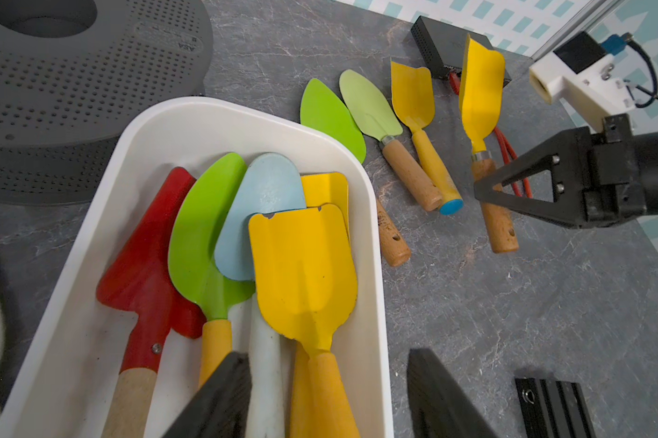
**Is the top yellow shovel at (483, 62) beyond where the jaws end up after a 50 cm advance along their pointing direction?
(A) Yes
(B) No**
B

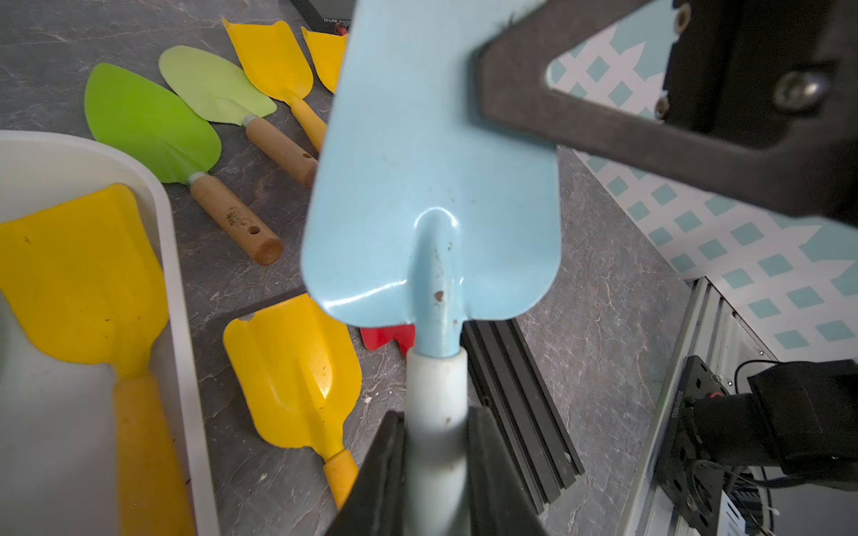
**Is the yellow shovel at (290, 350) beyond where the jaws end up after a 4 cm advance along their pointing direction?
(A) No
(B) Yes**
B

